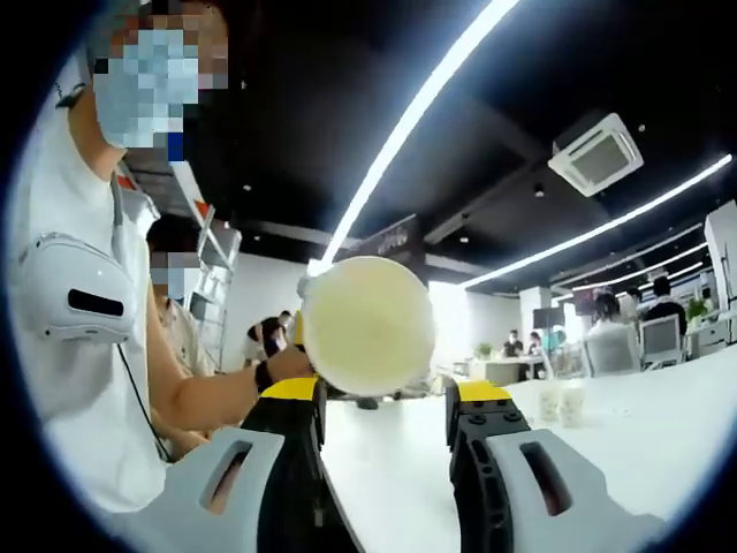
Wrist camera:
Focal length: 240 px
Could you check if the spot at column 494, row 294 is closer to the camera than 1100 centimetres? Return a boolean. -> True
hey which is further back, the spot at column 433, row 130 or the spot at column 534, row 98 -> The spot at column 433, row 130.
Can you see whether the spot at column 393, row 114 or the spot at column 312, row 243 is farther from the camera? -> The spot at column 312, row 243.
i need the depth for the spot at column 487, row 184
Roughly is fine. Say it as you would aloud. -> Three hundred four centimetres.
